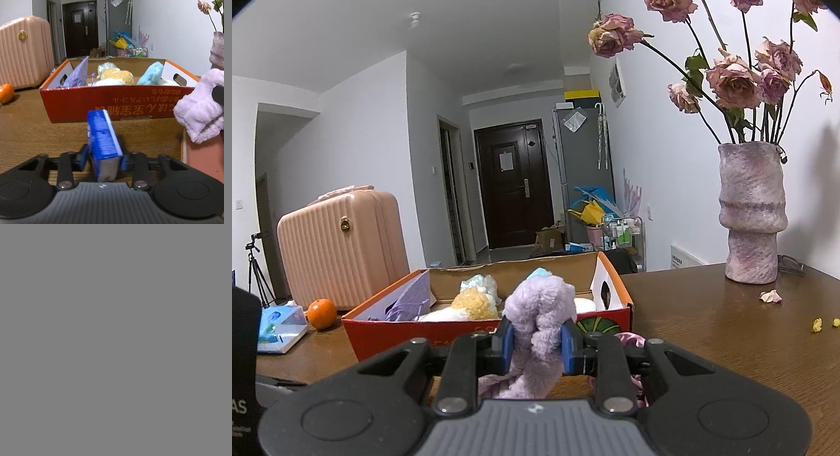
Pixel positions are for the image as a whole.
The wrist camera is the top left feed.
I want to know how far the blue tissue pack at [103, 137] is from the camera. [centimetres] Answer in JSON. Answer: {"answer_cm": 12.0}
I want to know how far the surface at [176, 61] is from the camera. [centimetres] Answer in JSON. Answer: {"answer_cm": 106.4}
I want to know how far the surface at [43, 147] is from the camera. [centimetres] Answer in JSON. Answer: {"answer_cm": 17.4}
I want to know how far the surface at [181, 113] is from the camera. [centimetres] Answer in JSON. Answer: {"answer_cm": 14.1}
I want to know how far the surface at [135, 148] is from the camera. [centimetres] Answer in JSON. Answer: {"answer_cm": 18.0}
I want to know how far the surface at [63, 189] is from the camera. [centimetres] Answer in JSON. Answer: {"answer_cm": 5.3}
